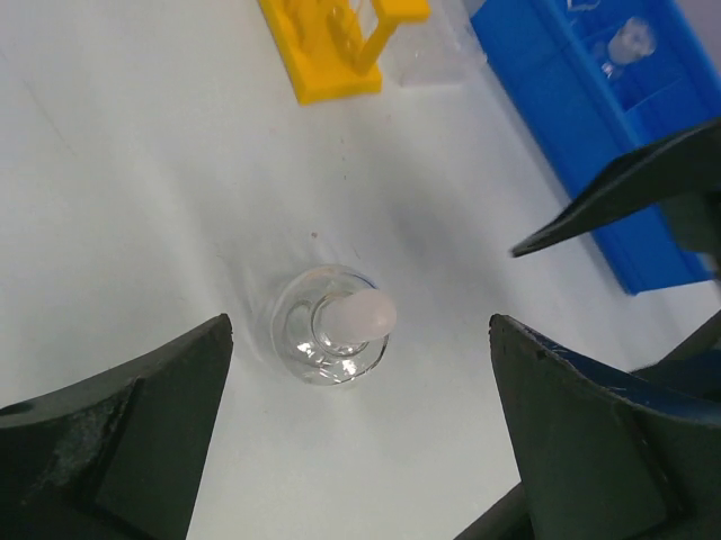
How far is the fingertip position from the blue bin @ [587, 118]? 357 mm
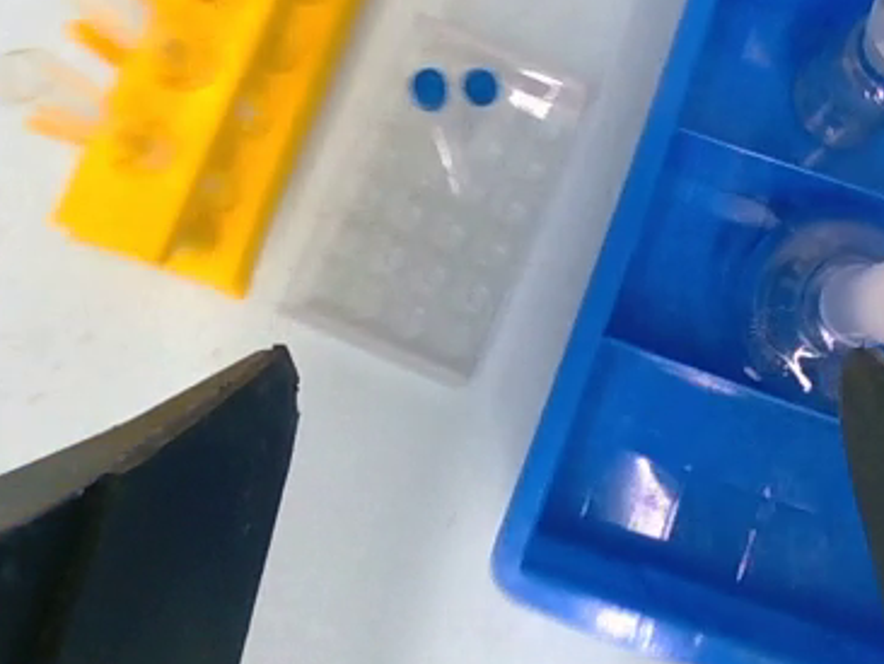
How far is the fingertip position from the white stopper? 183 mm
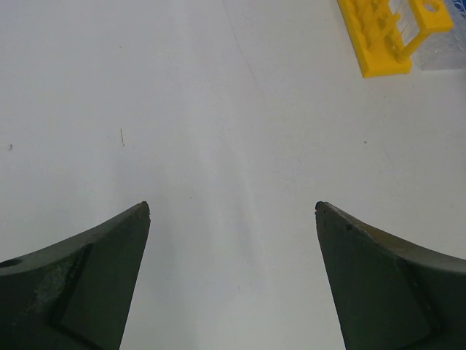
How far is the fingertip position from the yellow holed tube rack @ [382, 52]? 418 mm
